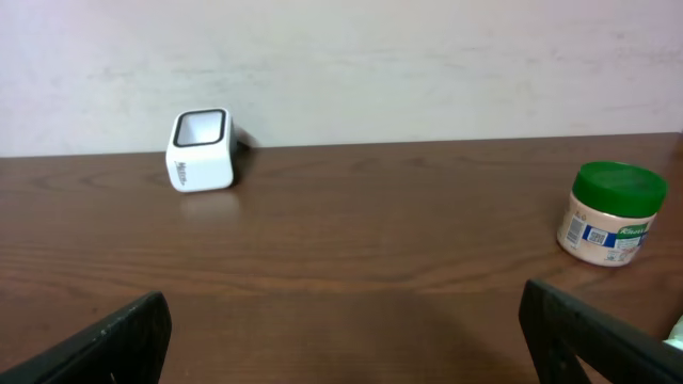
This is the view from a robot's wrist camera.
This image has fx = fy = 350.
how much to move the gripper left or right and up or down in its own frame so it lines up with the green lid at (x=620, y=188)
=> Shift 246 mm right and 52 mm down.
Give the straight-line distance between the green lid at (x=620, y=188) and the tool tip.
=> My estimate: 323 mm.
